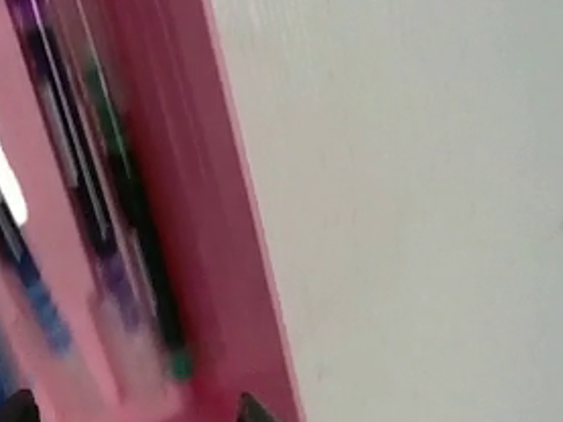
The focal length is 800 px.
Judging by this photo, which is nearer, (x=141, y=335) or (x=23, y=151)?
(x=23, y=151)

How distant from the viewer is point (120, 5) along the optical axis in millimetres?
222

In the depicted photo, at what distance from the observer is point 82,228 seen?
0.816 feet

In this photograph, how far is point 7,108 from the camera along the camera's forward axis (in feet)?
0.754

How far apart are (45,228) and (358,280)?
137 millimetres

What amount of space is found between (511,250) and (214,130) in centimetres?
21.4

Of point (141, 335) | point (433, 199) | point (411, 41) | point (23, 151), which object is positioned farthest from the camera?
point (433, 199)

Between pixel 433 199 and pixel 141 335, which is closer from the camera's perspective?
pixel 141 335

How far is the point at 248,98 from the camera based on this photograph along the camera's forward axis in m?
0.283

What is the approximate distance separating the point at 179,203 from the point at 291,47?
0.264 ft

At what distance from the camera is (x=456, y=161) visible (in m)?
0.346

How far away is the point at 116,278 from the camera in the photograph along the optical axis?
0.256 meters

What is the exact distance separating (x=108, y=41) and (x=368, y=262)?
14.6 centimetres

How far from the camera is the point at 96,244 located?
25.0 cm

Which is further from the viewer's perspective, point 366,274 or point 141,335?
point 366,274

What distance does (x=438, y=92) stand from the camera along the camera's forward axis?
1.090 ft

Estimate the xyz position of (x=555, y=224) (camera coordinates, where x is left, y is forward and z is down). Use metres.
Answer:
(-0.126, 0.392, 0.008)

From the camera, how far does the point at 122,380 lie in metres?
0.269

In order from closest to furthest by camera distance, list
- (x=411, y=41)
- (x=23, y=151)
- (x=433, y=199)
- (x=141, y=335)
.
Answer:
1. (x=23, y=151)
2. (x=141, y=335)
3. (x=411, y=41)
4. (x=433, y=199)

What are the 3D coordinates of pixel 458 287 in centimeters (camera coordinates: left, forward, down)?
(-7.7, 36.4, 3.4)

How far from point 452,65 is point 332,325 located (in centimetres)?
11.2

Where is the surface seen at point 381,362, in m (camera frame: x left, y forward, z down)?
(-0.042, 0.346, 0.065)

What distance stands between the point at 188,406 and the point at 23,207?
98 millimetres
